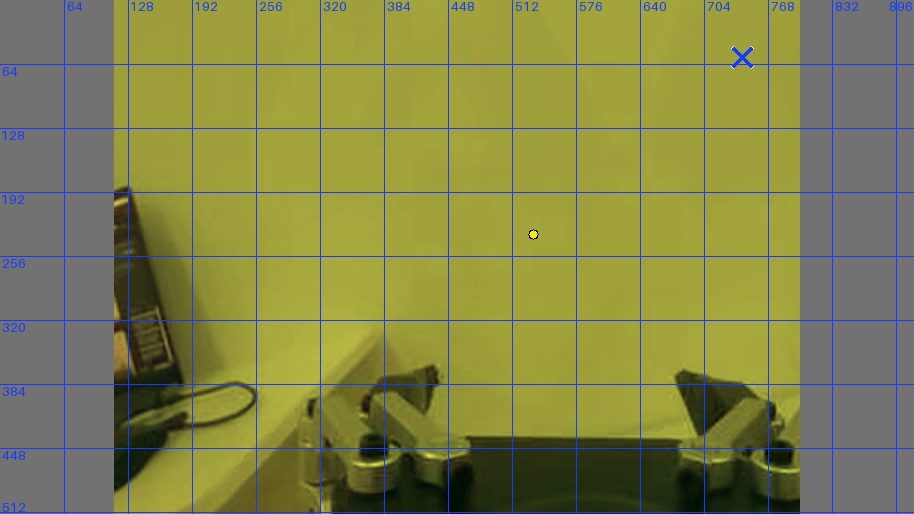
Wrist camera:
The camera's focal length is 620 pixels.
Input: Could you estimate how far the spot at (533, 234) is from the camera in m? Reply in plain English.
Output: It's 0.716 m away.
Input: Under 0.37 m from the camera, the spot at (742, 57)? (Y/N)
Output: N
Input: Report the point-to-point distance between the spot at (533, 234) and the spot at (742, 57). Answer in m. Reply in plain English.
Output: ~0.300 m
